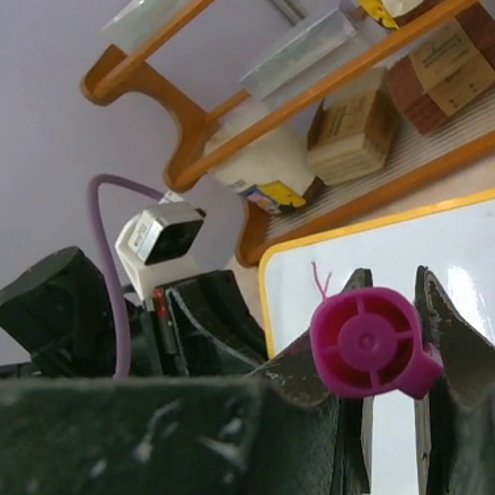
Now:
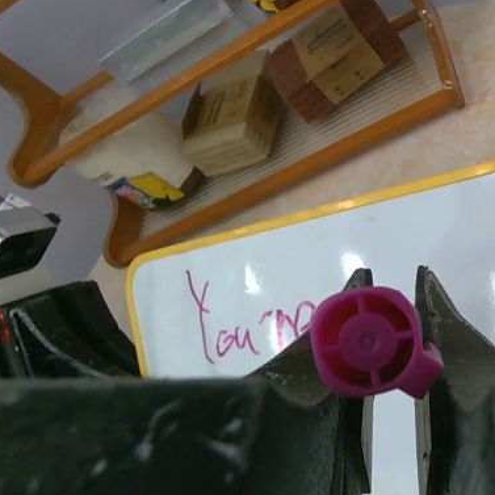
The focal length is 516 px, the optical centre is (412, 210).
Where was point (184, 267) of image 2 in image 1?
[309, 258]
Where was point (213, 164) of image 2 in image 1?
[333, 174]
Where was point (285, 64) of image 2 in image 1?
[402, 79]
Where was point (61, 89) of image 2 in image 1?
[207, 107]
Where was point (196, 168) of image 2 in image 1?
[317, 177]
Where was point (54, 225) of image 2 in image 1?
[201, 217]
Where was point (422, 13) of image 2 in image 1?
out of view
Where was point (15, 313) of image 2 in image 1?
[170, 292]
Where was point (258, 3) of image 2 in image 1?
[380, 21]
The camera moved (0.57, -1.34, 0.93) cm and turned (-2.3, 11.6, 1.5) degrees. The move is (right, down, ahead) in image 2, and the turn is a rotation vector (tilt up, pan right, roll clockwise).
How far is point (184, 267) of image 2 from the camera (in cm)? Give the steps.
Match in image 1: (309, 258)
Lens distortion: small
With the camera's turn undone = (309, 258) rotated by (2.3, -11.6, -1.5) degrees = (196, 244)
Parallax in y = 244 - 267 = -23 px
Pixels from centre = 244 - 210 = 34 px
Depth = (focal length · move down - pixels from centre · move ahead) / parallax = (516 · (-1.34) - 34 · 0.93) / (-23) = (-691.44 - 31.62) / (-23) = -723.06 / (-23) = 31.4 cm
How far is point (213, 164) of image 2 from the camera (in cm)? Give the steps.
Match in image 1: (333, 174)
Lens distortion: small
With the camera's turn undone = (333, 174) rotated by (2.3, -11.6, -1.5) degrees = (219, 154)
Parallax in y = 154 - 164 = -10 px
Pixels from centre = 154 - 210 = -56 px
Depth = (focal length · move down - pixels from centre · move ahead) / parallax = (516 · (-1.34) - (-56) · 0.93) / (-10) = (-691.44 - (-52.08)) / (-10) = -639.36 / (-10) = 63.9 cm
